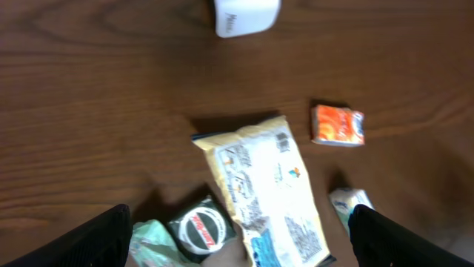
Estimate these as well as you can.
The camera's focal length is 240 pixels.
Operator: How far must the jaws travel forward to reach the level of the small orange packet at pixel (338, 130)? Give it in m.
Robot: approximately 0.232 m
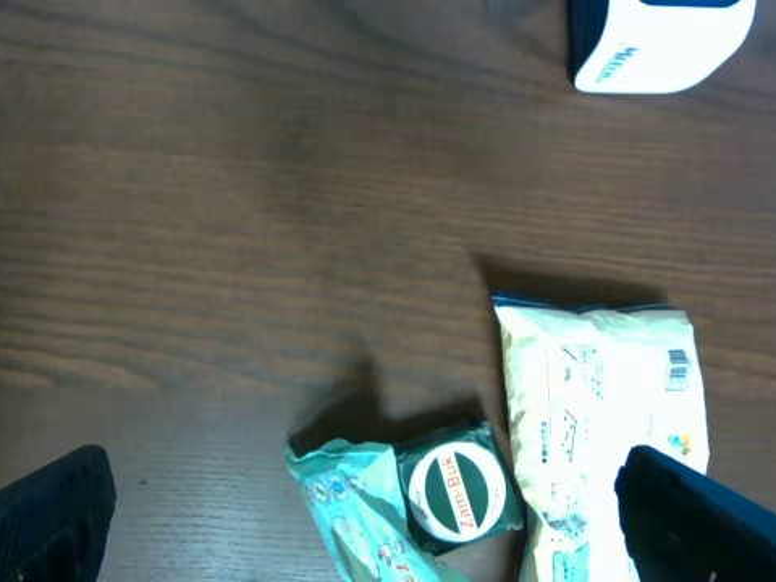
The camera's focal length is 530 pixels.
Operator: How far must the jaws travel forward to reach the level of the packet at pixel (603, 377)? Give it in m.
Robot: approximately 0.157 m
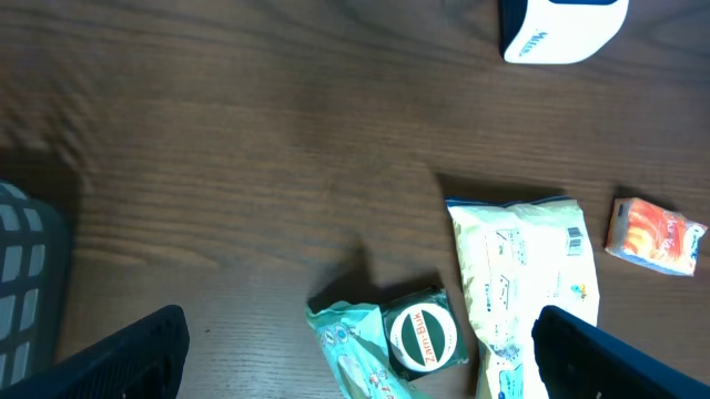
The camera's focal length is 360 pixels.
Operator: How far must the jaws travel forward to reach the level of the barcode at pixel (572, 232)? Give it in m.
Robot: approximately 0.182 m
